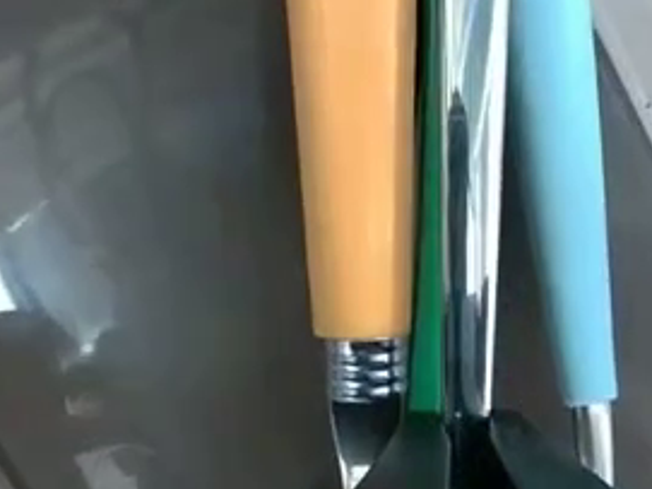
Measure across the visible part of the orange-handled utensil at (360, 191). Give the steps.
Physical size ≈ 1.5 cm
Edges: (301, 191), (415, 191)
Size in pixels = 415 - 301 = 114 px
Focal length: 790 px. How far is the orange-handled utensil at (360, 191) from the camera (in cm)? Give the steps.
Distance from the camera = focal length * physical size / size in pixels = 790 * 1.5 / 114 = 10.4 cm
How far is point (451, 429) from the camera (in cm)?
10.0
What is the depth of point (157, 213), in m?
0.12
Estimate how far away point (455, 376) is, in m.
0.11
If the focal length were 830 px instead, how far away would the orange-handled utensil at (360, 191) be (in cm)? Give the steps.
Distance from the camera = focal length * physical size / size in pixels = 830 * 1.5 / 114 = 10.9 cm
